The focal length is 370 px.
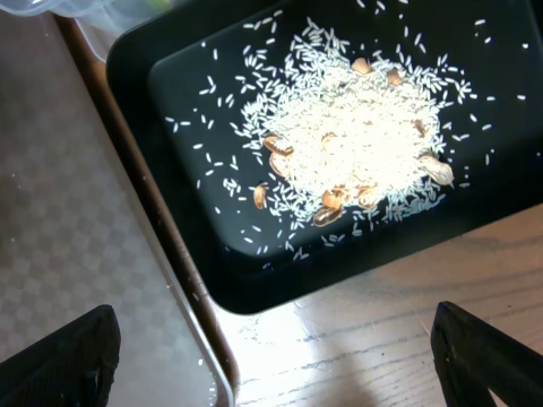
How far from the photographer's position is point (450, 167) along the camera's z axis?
0.250 metres

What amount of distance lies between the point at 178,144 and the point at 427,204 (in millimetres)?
179

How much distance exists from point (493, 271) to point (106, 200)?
0.288 m

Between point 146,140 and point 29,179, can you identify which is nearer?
point 146,140

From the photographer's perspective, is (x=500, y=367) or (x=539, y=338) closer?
(x=500, y=367)

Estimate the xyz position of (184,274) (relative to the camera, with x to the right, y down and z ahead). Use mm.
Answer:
(-65, 53, 277)

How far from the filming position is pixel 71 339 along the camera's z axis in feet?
0.253

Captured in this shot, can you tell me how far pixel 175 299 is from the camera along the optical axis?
278 millimetres

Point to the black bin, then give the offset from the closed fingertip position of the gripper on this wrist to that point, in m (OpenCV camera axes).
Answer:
[232, 277], offset (-0.027, 0.020, 0.173)

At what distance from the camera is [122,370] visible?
11.45 inches

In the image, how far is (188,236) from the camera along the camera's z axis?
0.775 ft

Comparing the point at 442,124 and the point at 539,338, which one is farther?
the point at 539,338

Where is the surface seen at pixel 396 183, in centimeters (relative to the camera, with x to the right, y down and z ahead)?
(8.6, -1.4, 25.3)

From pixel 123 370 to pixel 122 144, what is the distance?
179mm

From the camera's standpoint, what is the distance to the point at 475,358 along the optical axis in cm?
7.4

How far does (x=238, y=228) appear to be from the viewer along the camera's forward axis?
26.6 centimetres

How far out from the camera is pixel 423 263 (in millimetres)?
270

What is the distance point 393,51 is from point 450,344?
0.207 meters
